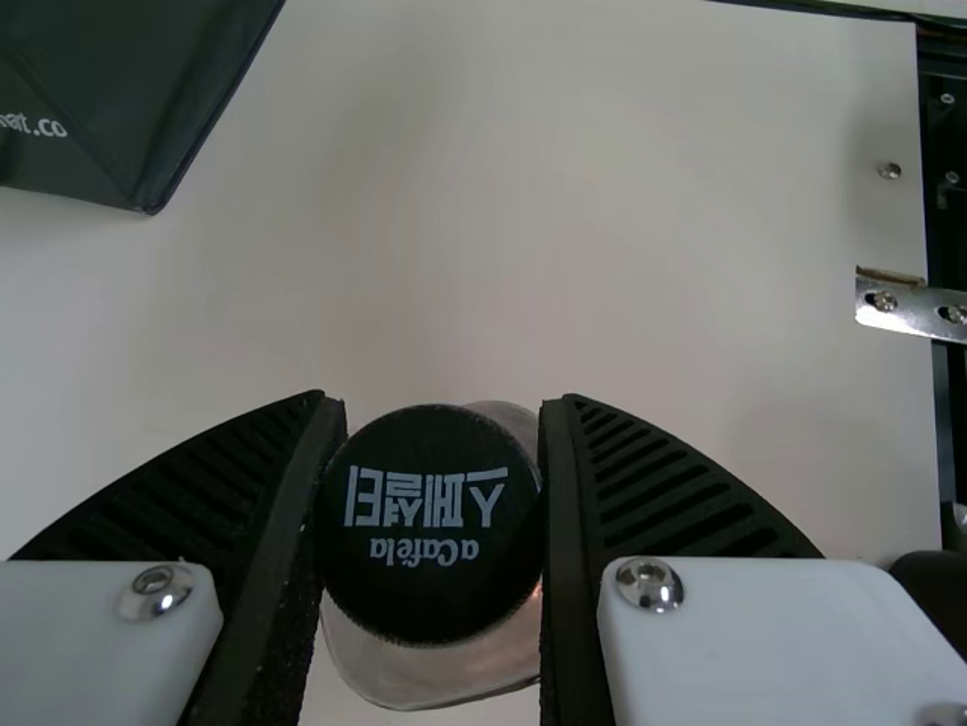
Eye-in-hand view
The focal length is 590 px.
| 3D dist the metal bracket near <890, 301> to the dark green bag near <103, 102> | 45.3 centimetres |
